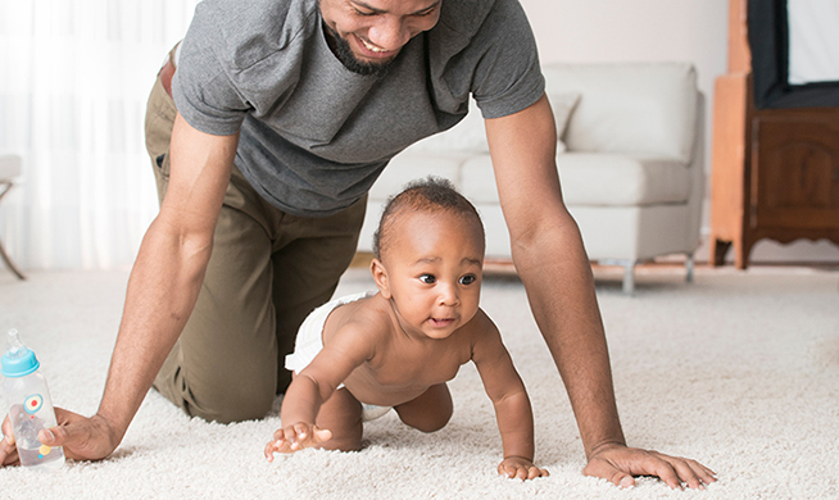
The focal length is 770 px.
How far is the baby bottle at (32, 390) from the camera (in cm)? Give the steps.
Opposite edges: (10, 329), (45, 470)
Real size ≈ 18.9 cm
Size in the image = √((45 - 10)² + (470 - 329)²) = 145 px
Depth = focal length · real size / size in the image = 770 · 18.9 / 145 = 100.4 cm
